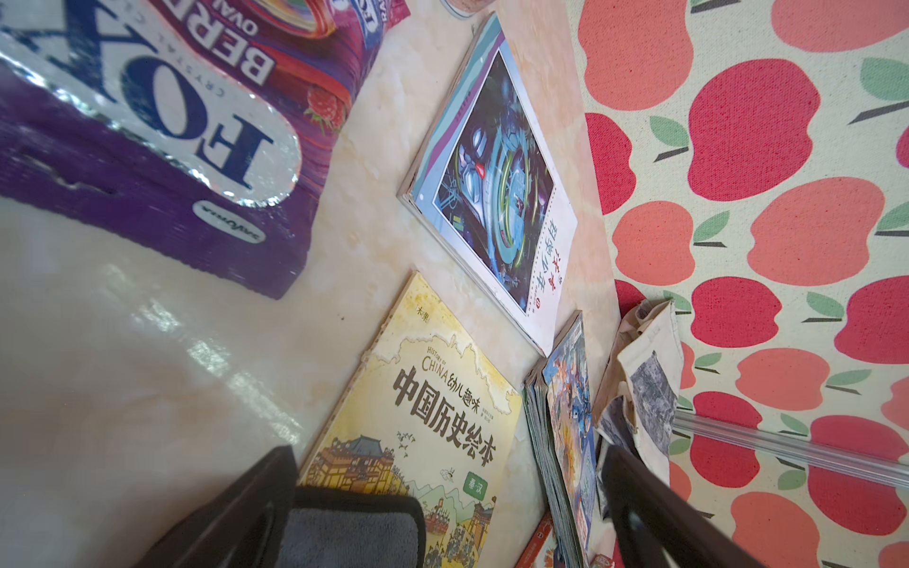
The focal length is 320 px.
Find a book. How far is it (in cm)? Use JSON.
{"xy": [481, 188], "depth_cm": 25.9}
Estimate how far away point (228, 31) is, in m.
0.107
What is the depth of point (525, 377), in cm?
33.9
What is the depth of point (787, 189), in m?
0.459
